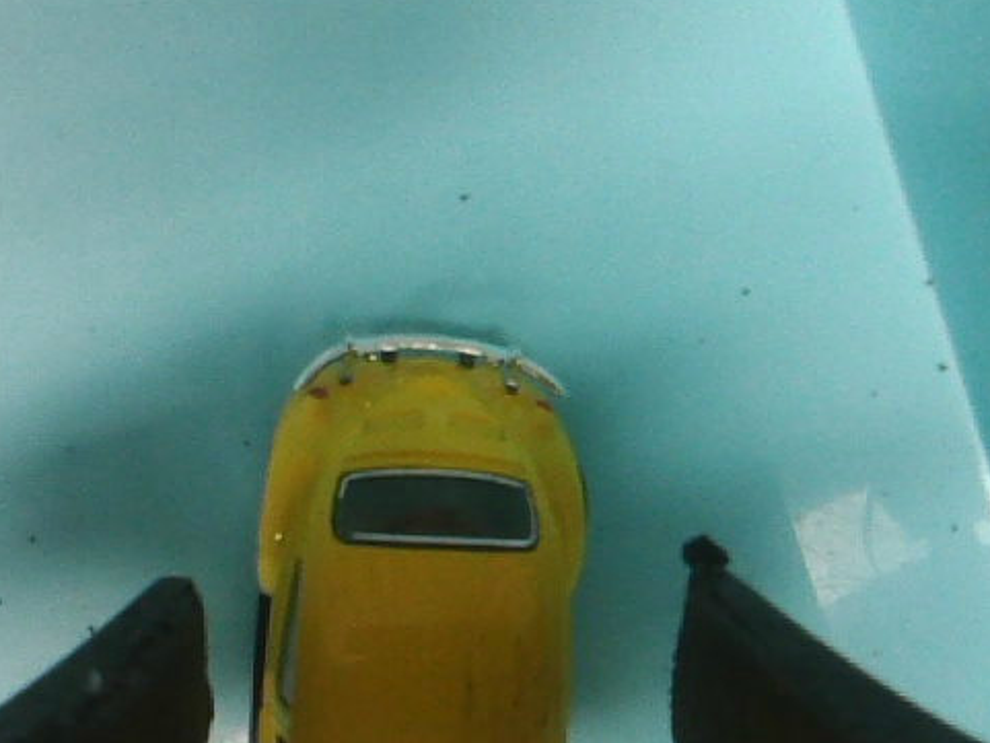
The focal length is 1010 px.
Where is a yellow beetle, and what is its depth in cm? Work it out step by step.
Pixel: (420, 674)
Endpoints: (259, 634), (572, 654)
Size in the image = √((572 − 259)² + (654 − 634)²) = 314 px
Actual size ≈ 4.0 cm
Distance from the camera = focal length × actual size / size in the image = 1010 × 4.0 / 314 = 12.9 cm
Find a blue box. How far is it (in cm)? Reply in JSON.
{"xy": [190, 200], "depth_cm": 15.3}
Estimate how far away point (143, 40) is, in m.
0.151
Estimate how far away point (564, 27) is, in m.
0.157
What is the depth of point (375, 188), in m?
0.155
